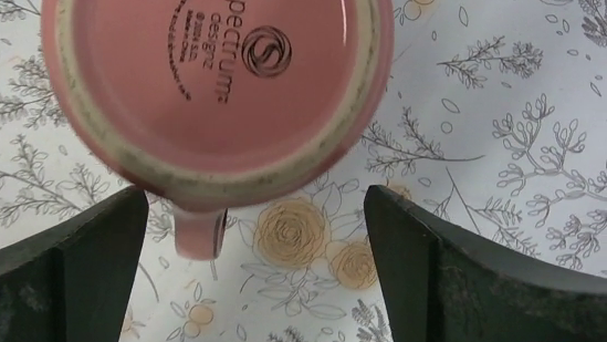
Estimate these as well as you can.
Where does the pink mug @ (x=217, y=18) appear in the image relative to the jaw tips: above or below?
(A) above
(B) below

(A)

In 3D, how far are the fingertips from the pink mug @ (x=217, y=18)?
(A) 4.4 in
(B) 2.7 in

(B)

